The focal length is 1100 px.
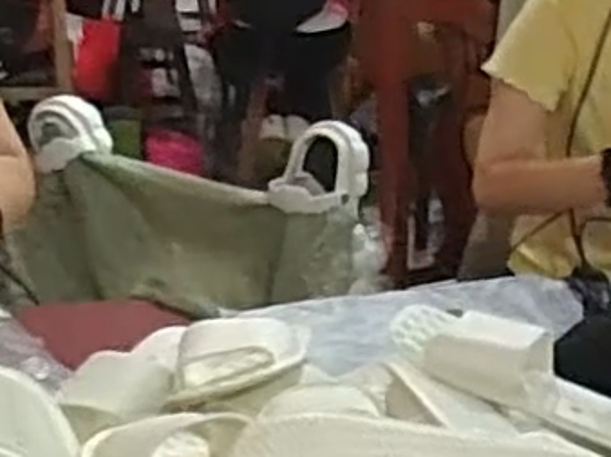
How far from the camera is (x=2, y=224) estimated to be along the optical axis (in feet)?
3.843

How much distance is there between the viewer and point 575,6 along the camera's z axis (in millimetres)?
1281

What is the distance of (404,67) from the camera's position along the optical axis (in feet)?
5.041

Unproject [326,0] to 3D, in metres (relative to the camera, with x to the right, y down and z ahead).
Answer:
(0.047, -0.490, 2.400)

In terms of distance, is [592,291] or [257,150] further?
[257,150]

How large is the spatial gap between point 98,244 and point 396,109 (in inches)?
17.79

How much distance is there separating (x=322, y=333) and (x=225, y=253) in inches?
12.78

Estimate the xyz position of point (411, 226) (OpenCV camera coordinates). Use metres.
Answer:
(0.152, -0.003, 1.573)

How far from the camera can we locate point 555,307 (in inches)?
43.89

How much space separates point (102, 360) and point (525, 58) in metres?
0.664

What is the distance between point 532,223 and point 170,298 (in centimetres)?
53.9

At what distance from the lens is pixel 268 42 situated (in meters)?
2.439

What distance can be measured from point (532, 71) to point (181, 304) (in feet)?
1.719

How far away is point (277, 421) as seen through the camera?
2.469ft

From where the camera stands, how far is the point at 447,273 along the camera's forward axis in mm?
1578

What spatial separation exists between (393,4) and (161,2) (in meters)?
1.286

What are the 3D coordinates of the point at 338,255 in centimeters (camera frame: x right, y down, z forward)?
(4.0, 3.2, 131.4)

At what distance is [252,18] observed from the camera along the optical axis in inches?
93.82

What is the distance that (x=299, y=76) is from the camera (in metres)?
2.514
